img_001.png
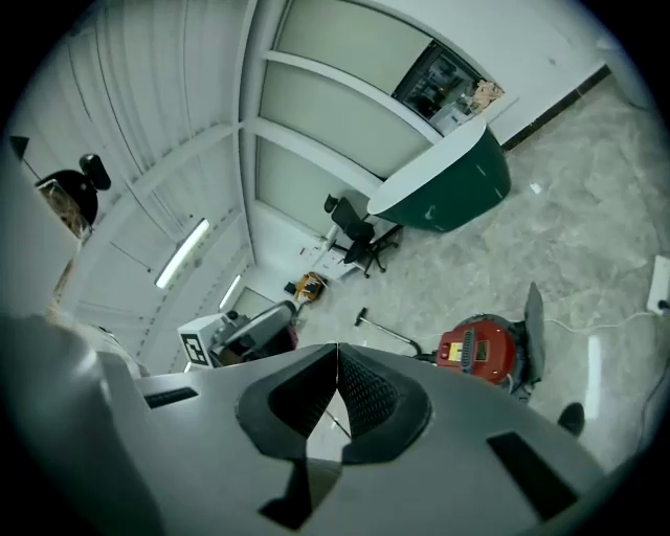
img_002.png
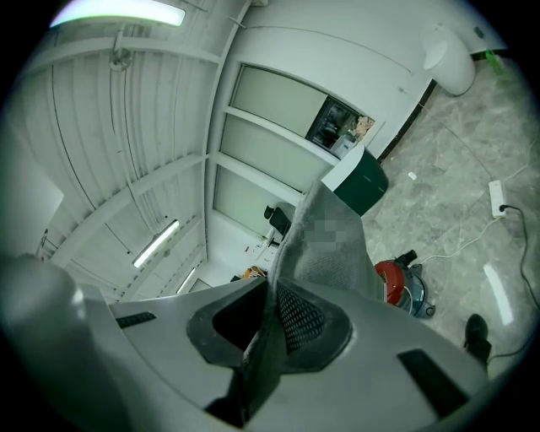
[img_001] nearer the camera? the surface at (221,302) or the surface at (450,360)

The surface at (221,302) and the surface at (450,360) differ in depth, and the closer of them is the surface at (450,360).

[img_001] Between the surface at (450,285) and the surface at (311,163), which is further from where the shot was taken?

Checking the surface at (311,163) against the surface at (450,285), the farther from the camera turns out to be the surface at (311,163).

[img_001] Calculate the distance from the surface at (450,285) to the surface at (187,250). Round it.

The vector from the surface at (450,285) to the surface at (187,250) has a length of 3.0 m.

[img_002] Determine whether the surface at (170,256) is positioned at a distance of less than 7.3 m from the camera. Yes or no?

yes

